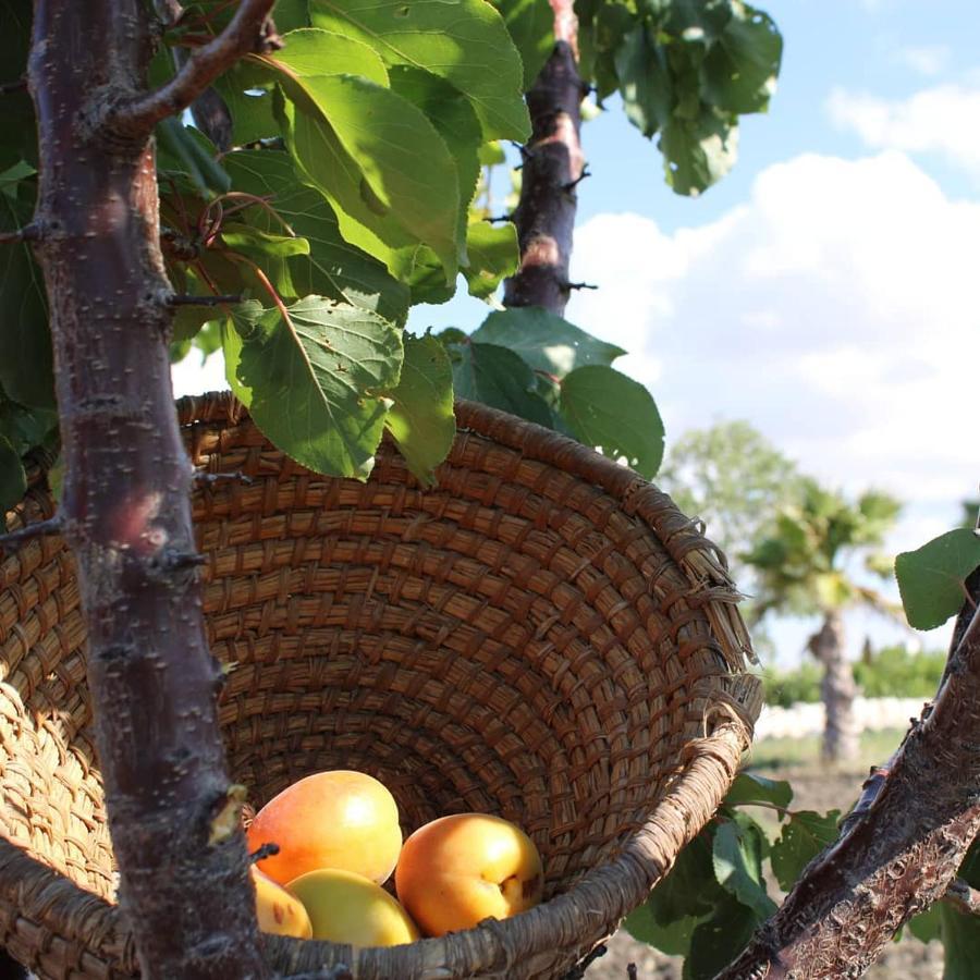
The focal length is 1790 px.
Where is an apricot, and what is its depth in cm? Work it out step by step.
Location: (329, 827)
Endpoints: (247, 834), (397, 821)
Size in pixels = sqrt((397 - 247)^2 + (834 - 821)^2) = 151 px
Real size: about 6.1 cm
Depth = focal length * real size / size in pixels = 1790 * 6.1 / 151 = 72.3 cm
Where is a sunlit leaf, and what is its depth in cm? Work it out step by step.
Location: (424, 407)
Endpoints: (423, 484), (424, 337)
Size in pixels = sqrt((424 - 423)^2 + (484 - 337)^2) = 147 px
Real size: about 5.5 cm
Depth = focal length * real size / size in pixels = 1790 * 5.5 / 147 = 67.0 cm
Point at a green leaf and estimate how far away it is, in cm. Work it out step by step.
Location: (377, 164)
Endpoints: (283, 75), (457, 267)
Size in pixels = sqrt((457 - 283)^2 + (267 - 75)^2) = 259 px
Real size: about 7.8 cm
Depth = focal length * real size / size in pixels = 1790 * 7.8 / 259 = 53.9 cm
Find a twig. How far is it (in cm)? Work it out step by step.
Location: (204, 301)
Endpoints: (169, 301), (241, 299)
Size in pixels = sqrt((241 - 169)^2 + (301 - 299)^2) = 72 px
Real size: about 2.0 cm
Depth = focal length * real size / size in pixels = 1790 * 2.0 / 72 = 49.7 cm
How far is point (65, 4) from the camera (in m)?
0.511
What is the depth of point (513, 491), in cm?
82.2
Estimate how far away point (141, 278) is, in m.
0.505
